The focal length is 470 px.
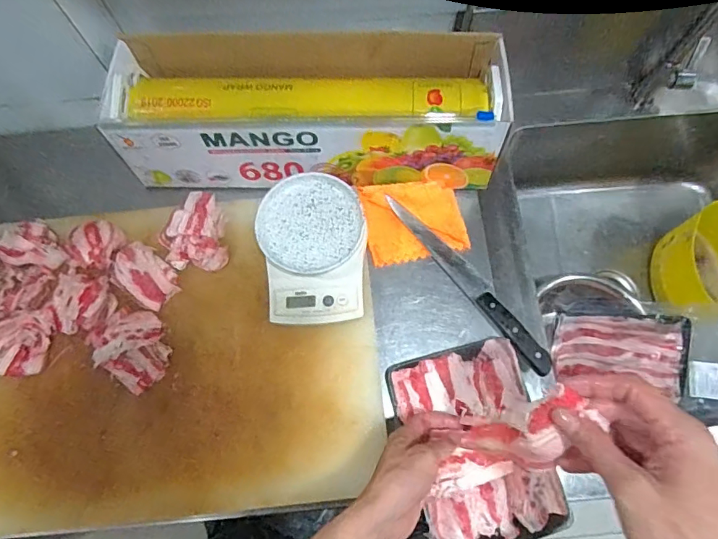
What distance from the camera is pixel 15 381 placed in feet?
1.923

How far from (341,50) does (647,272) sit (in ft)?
2.516

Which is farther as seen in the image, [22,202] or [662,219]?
[662,219]

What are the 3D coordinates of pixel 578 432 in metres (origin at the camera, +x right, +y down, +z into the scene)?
(0.149, 0.110, 0.318)

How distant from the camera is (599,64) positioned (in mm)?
782

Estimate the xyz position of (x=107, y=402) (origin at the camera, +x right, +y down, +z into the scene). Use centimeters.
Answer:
(-30.6, 16.2, 57.1)

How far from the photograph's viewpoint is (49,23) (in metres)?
0.577

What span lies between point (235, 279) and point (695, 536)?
52.2cm

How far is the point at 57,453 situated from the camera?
561 mm

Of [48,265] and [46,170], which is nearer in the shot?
[48,265]

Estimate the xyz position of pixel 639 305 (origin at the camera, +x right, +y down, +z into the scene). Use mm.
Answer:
(499, 63, 835)

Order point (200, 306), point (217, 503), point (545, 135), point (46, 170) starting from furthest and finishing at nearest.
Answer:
point (545, 135), point (46, 170), point (200, 306), point (217, 503)

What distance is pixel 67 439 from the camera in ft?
1.856

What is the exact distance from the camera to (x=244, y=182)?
665 millimetres

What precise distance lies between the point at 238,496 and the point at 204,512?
4.2 centimetres

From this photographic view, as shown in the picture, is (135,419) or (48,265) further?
(48,265)

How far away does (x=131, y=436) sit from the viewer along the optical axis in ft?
1.842

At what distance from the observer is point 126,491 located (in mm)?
543

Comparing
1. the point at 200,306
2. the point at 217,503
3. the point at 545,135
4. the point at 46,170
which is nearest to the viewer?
the point at 217,503

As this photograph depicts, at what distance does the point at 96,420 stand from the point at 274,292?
26.2cm

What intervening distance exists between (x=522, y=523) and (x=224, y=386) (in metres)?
0.384

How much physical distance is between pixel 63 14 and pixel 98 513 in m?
0.590

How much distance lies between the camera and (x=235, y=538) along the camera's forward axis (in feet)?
2.555
